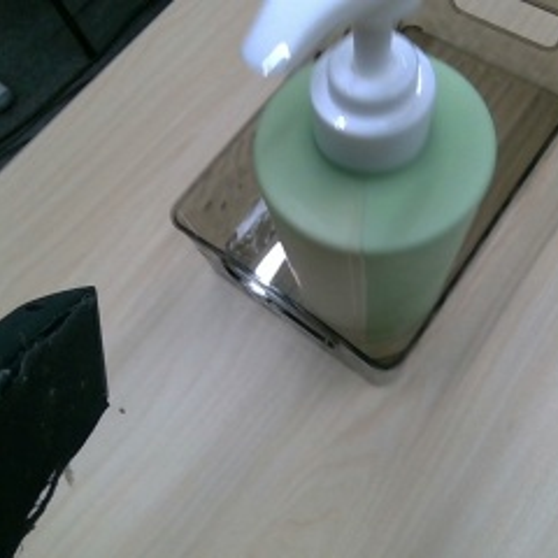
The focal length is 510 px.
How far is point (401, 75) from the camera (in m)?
0.137
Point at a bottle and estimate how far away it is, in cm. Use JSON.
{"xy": [375, 140], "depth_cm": 14.6}
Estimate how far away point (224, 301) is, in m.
0.351
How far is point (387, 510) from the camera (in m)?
0.296
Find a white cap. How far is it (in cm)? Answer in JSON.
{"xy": [375, 75], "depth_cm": 13.6}
